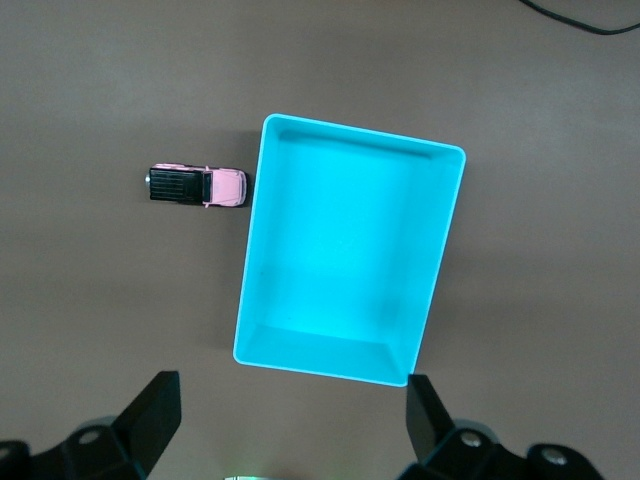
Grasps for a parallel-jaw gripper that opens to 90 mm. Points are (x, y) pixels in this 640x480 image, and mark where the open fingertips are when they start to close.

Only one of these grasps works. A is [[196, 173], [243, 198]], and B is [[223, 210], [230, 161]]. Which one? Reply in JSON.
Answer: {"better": "B", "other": "too_narrow"}

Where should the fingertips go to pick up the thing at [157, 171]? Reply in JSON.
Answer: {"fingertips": [[201, 211], [202, 158]]}

